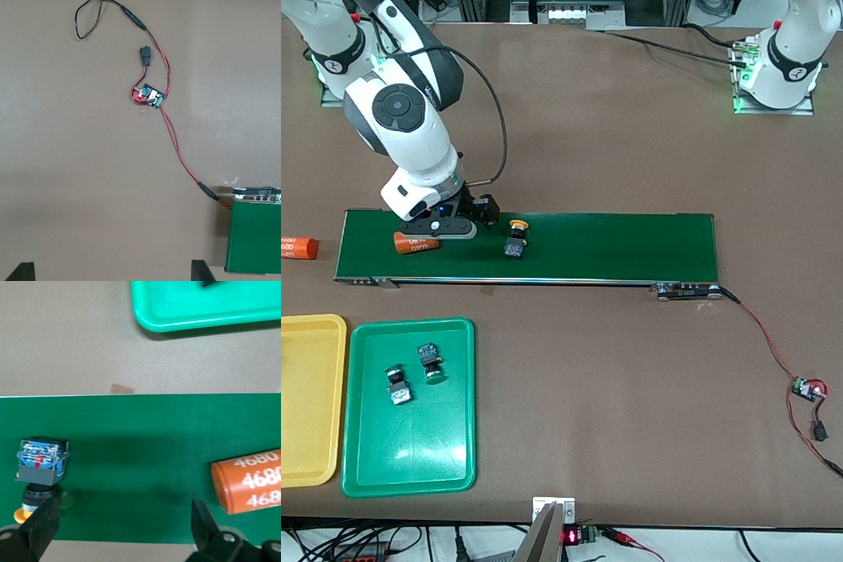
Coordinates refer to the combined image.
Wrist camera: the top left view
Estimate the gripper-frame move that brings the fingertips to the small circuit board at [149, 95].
4.7 cm right, 17.7 cm up, 41.1 cm forward
